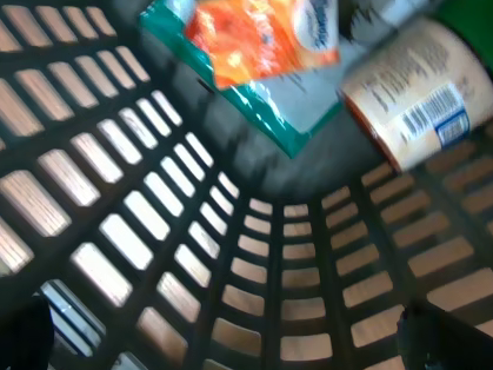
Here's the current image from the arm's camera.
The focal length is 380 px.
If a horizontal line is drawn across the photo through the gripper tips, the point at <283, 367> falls below it.
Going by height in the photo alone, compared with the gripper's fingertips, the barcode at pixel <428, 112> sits higher.
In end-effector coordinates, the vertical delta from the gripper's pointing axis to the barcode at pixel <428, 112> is 2 cm up.
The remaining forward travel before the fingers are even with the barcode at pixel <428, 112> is 12 cm.
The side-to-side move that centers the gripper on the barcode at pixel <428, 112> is 10 cm right.
